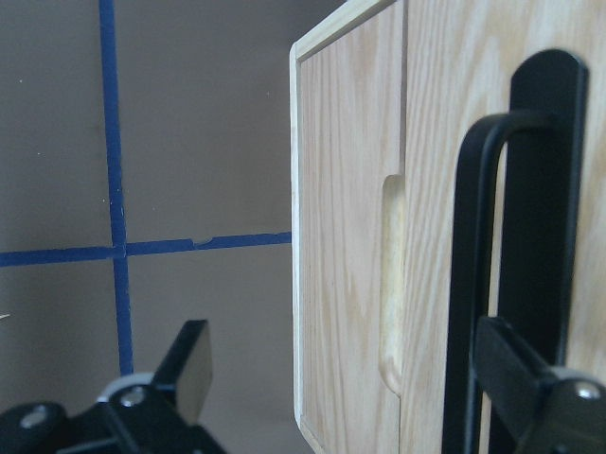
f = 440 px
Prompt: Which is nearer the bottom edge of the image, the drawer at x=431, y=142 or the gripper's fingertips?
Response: The gripper's fingertips.

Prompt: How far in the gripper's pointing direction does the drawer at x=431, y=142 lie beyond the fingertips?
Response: Approximately 64 mm.

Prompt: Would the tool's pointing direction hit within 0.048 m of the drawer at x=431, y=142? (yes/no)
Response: No.

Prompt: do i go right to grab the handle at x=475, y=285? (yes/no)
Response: Yes.

